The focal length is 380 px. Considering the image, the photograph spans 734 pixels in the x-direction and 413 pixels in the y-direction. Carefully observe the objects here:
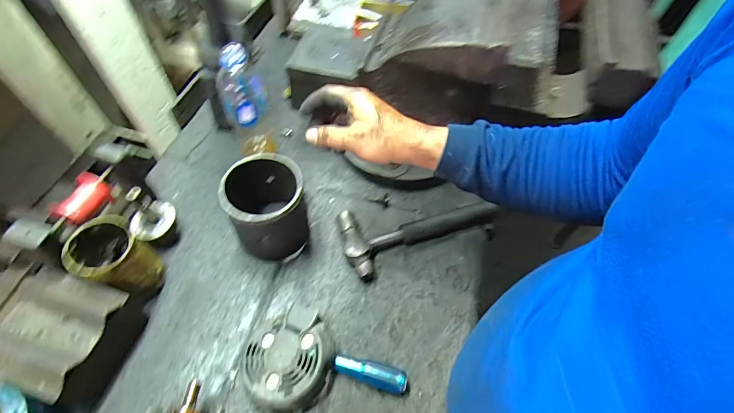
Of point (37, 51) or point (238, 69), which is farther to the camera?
point (37, 51)

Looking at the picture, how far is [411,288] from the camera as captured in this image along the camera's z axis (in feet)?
1.794

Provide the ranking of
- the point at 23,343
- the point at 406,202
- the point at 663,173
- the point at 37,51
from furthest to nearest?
the point at 37,51 → the point at 406,202 → the point at 23,343 → the point at 663,173

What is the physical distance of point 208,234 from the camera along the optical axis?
59.0cm

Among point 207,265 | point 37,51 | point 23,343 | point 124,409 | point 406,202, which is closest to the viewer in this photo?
point 23,343

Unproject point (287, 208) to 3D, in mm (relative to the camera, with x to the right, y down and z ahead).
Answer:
(-101, 2, 476)

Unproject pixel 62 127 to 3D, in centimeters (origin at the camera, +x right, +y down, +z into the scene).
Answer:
(-74.8, -19.4, 90.4)

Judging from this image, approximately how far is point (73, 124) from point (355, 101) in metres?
0.872

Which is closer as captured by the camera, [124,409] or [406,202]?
[124,409]

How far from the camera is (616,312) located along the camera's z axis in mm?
224

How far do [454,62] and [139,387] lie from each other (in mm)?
561

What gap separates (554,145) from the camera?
1.309 feet

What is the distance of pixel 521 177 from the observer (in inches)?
16.06

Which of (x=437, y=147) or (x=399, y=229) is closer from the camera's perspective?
(x=437, y=147)

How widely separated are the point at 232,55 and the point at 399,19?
255mm

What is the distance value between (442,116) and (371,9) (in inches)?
12.21

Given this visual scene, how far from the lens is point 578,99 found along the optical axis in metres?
0.547

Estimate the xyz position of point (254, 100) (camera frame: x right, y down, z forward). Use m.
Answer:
(-0.168, -0.158, 0.558)

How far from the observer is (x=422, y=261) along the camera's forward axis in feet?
1.884

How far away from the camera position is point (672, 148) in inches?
8.24

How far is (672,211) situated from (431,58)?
1.101 feet

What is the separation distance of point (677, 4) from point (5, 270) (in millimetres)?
2021

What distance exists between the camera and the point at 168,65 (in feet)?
3.339
